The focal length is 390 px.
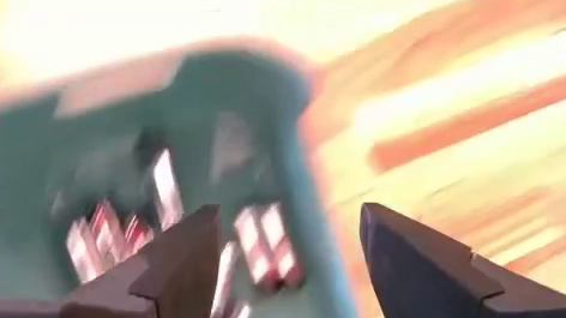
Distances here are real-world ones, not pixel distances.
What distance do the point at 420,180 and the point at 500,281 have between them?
185mm

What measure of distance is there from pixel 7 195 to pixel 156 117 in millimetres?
82

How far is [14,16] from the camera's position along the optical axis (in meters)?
0.187

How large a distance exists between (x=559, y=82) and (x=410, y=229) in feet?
0.806

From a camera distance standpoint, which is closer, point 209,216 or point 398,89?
point 209,216

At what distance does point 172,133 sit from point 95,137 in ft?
0.130

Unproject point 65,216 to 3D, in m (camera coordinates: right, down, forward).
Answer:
(-0.115, 0.030, 0.198)

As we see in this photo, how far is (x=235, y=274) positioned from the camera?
219 mm

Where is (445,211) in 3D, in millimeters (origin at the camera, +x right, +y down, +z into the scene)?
(102, 33, 250)

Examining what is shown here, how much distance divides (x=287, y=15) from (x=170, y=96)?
0.264 ft

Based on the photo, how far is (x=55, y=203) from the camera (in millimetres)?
197

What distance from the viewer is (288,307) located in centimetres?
22.7

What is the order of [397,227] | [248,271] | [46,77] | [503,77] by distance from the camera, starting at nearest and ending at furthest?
[397,227] < [46,77] < [248,271] < [503,77]

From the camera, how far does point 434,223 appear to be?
0.248m

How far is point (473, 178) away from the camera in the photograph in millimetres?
253

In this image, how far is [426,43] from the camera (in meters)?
0.242

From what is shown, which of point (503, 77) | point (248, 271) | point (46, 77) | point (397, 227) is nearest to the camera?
point (397, 227)

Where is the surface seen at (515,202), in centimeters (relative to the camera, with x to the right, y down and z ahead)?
(15.2, 2.8, 26.2)

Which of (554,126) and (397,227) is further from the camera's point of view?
(554,126)

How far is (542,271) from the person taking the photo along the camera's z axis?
10.59 inches

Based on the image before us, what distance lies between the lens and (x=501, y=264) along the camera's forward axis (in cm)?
26.1

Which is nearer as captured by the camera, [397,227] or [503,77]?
[397,227]

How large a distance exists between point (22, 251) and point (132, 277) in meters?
0.166
